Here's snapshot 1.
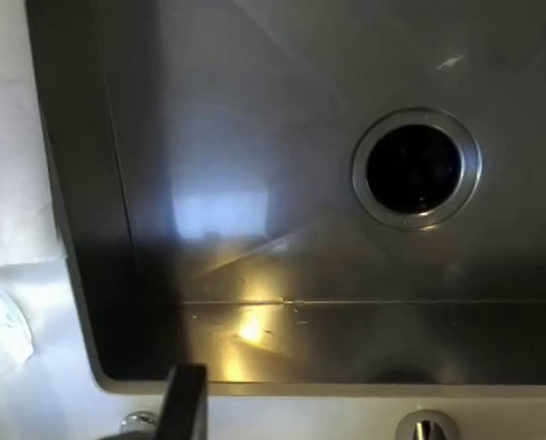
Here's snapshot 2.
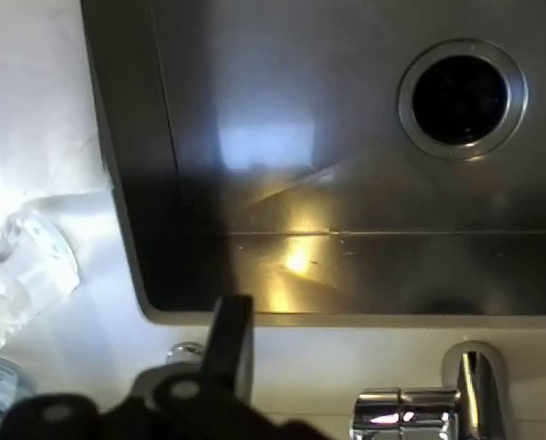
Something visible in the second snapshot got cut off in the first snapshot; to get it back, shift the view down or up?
Down.
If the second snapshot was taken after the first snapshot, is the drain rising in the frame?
Yes.
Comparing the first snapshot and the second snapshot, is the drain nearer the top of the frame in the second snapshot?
Yes.
